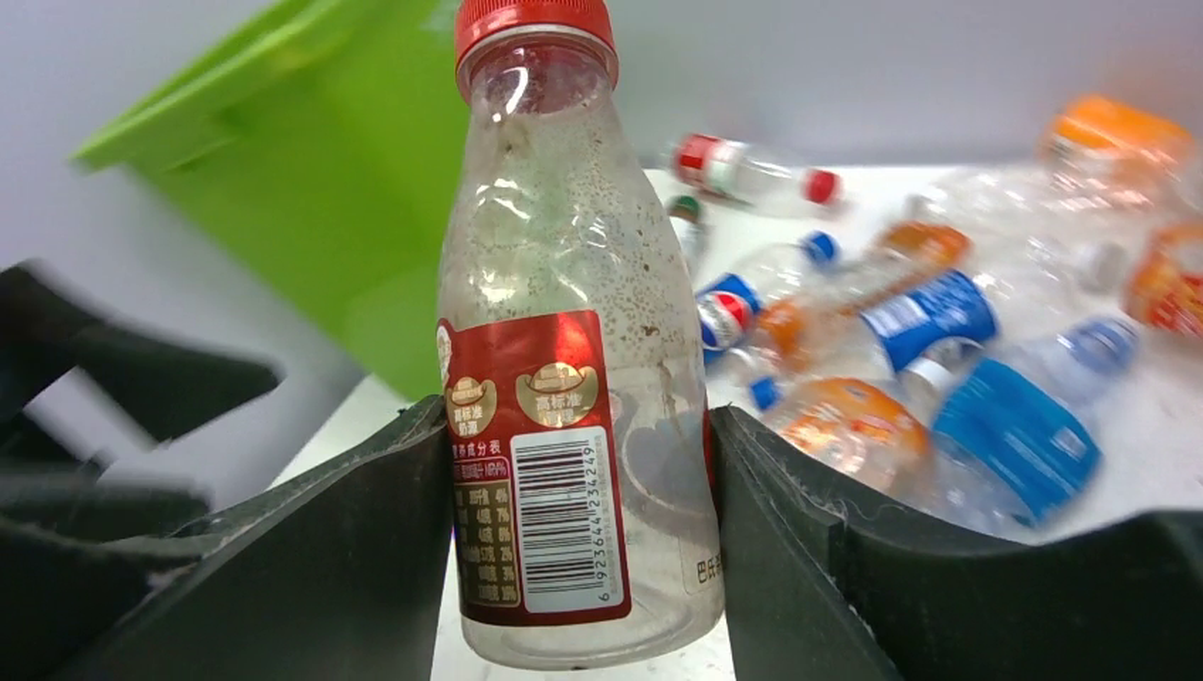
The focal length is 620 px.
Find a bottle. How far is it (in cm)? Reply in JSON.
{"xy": [565, 334], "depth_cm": 11.5}
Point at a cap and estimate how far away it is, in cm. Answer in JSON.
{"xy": [820, 187], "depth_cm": 59.6}
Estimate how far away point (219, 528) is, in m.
0.072
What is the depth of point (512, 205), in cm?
12.5
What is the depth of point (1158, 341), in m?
0.398
